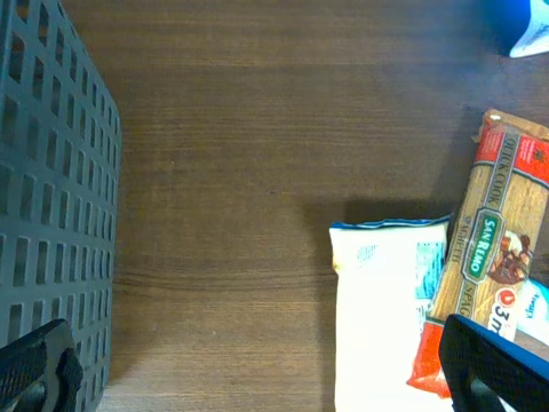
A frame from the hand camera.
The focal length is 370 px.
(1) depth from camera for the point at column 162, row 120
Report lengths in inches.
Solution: 17.4 in.
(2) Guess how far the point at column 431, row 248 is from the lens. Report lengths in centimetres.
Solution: 39.2 cm.
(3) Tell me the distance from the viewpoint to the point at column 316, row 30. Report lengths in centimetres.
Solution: 46.9 cm.
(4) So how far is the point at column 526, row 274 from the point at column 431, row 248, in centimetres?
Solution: 9.5 cm.
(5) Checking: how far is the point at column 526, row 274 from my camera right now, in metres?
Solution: 0.382 m.
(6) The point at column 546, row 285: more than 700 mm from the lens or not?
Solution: No.
